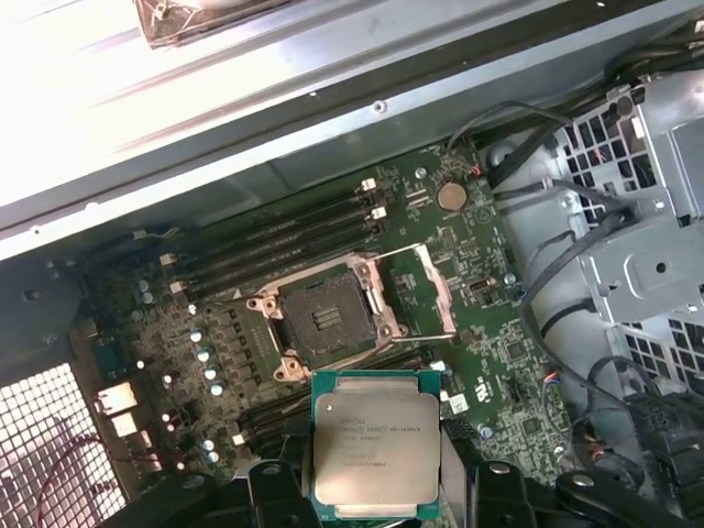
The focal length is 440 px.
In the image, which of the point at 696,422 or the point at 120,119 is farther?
the point at 120,119

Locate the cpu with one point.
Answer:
(375,441)

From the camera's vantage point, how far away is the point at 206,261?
314mm

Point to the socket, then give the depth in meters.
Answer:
(326, 319), 0.316 meters

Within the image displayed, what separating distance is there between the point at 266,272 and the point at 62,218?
160 millimetres

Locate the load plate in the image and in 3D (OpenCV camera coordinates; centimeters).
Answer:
(422,287), at (5.2, 1.3, 32.0)

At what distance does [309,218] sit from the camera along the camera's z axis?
31.4 centimetres

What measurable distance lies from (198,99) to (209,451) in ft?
0.870

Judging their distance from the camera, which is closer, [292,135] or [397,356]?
[292,135]

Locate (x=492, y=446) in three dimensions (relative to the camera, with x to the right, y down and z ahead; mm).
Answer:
(106, 133, 326)

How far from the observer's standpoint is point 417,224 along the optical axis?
318 mm

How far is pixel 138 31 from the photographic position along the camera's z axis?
328 millimetres

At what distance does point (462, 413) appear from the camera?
1.066 ft

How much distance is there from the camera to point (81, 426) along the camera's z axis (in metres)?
0.270

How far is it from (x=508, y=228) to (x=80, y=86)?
0.345 meters

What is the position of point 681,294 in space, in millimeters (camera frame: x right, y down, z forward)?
(184, 14, 240)

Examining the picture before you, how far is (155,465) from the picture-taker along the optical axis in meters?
0.305

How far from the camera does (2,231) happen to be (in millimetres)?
164

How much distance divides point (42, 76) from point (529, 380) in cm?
43.4

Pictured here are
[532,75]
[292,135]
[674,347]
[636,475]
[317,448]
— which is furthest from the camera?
[636,475]
